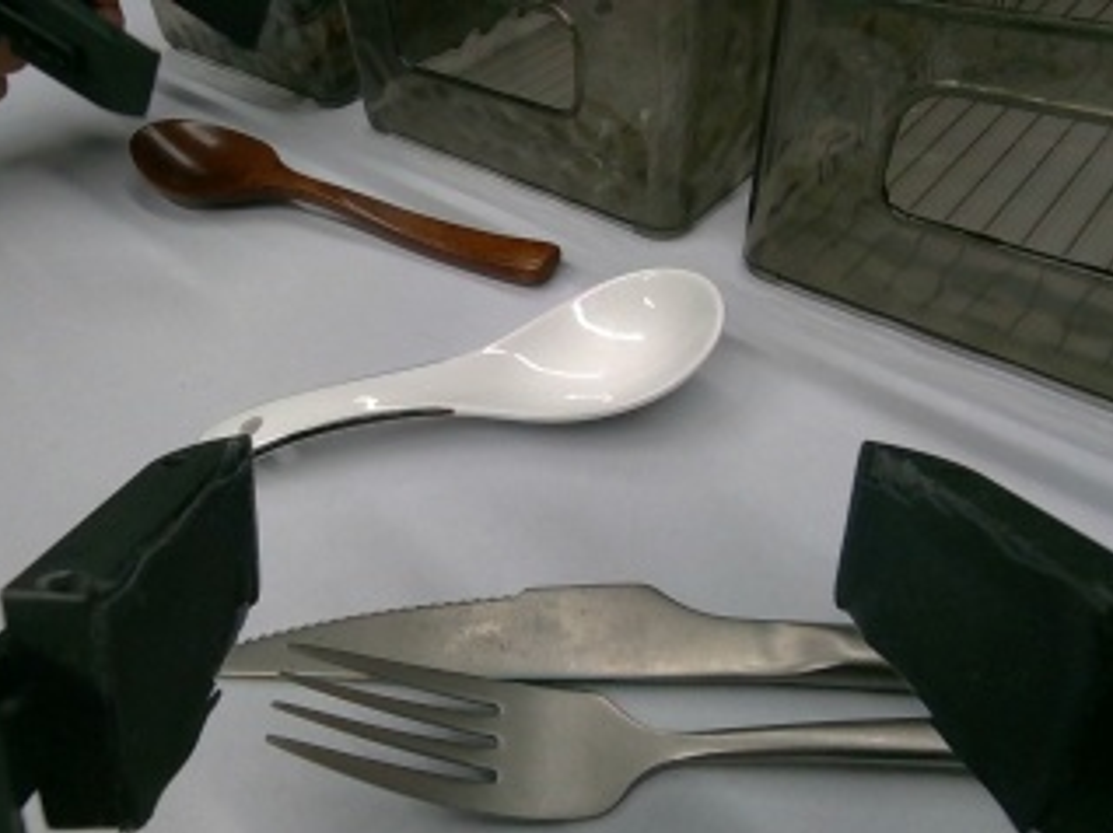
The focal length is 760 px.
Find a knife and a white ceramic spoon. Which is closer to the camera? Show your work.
Knife: pixel (582, 635), depth ≈ 14.6 cm
White ceramic spoon: pixel (614, 348), depth ≈ 18.5 cm
Comparison: 14.6 < 18.5
Answer: knife
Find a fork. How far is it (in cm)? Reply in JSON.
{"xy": [551, 754], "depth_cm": 13.2}
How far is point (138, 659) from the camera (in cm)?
6.6
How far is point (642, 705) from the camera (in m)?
0.137
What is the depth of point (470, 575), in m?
0.160
